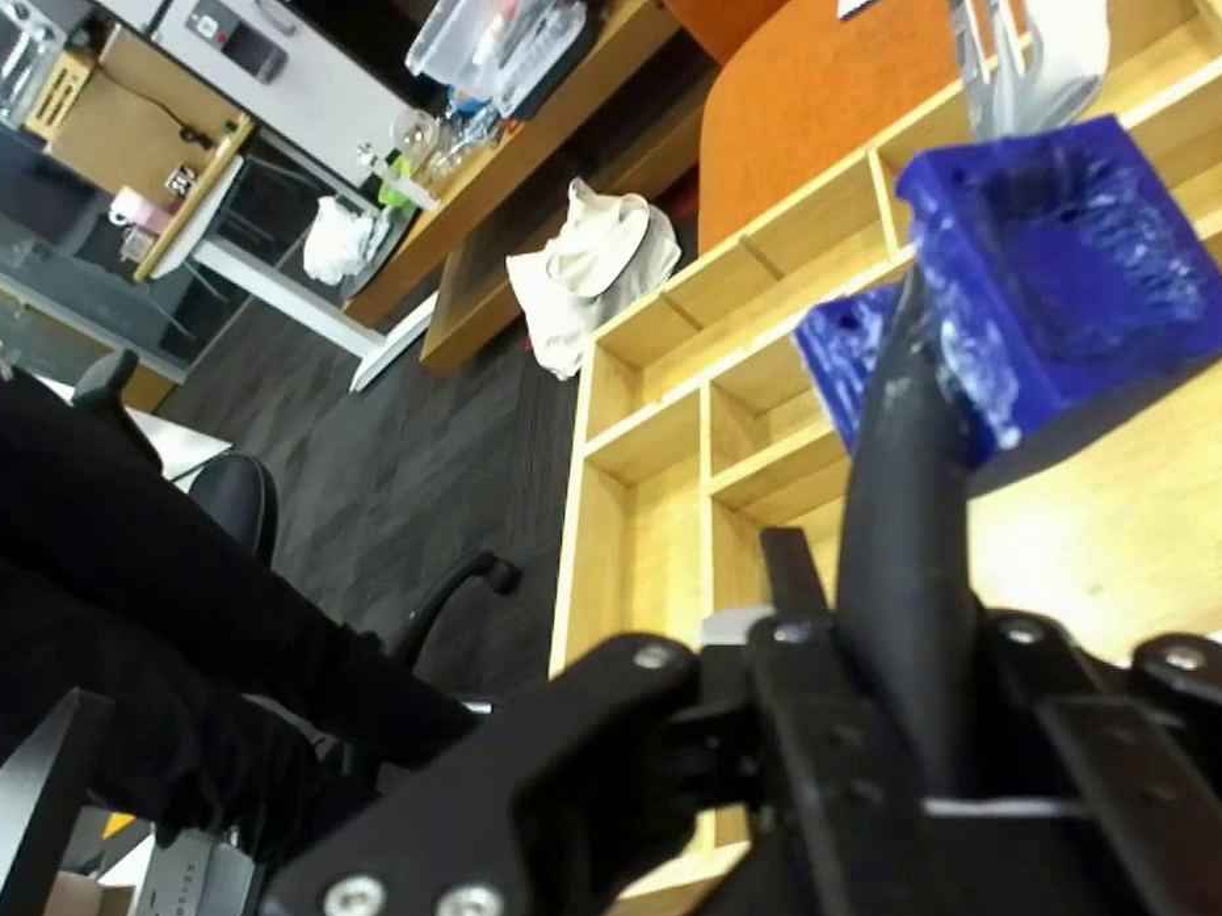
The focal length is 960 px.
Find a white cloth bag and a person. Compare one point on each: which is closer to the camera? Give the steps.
White cloth bag: pixel (589, 276), depth ≈ 182.7 cm
Person: pixel (106, 553), depth ≈ 86.3 cm
Comparison: 86.3 < 182.7
Closer: person
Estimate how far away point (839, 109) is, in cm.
78.9
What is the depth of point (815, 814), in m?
0.085
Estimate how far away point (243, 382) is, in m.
3.976
